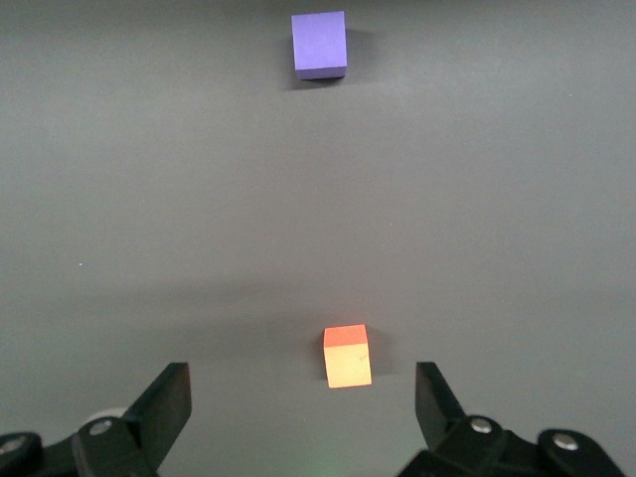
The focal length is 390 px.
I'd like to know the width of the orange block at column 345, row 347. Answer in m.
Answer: That'd be about 0.059 meters.
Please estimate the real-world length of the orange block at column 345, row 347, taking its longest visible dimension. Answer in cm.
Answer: Somewhere around 8.3 centimeters.
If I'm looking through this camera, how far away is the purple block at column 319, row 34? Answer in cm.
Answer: It's 44.6 centimeters away.
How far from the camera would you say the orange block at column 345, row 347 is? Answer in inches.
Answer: Around 20.8 inches.
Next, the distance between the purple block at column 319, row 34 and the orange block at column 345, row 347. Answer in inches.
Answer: I'd say 15.7 inches.
